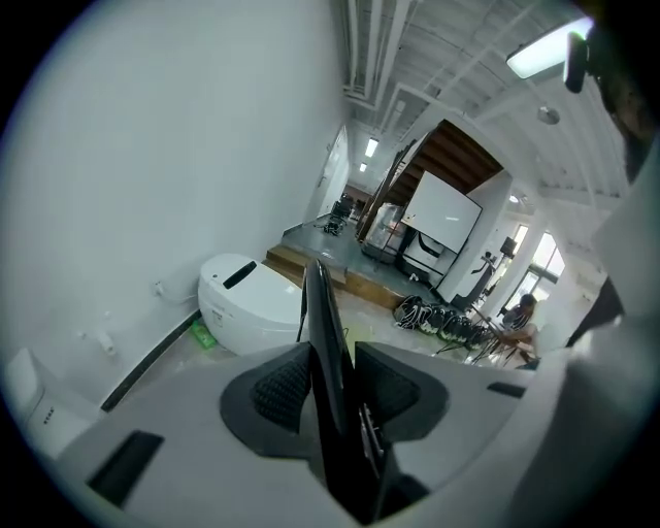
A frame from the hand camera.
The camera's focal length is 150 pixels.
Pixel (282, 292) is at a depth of 2.9ft.
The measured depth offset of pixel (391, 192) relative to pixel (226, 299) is 8.9ft.
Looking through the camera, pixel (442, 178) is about 7.6ft away.
